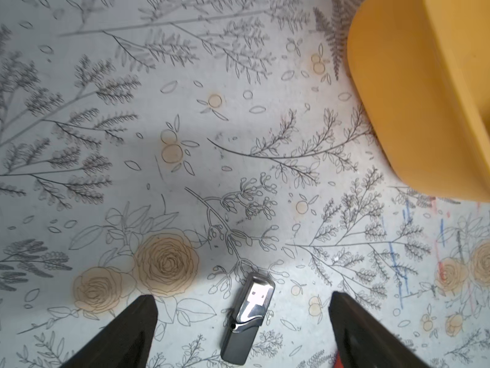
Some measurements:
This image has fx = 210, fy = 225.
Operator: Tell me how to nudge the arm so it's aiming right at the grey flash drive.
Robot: Right: 5mm, then down: 43mm
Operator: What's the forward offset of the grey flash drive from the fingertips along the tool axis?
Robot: 20mm
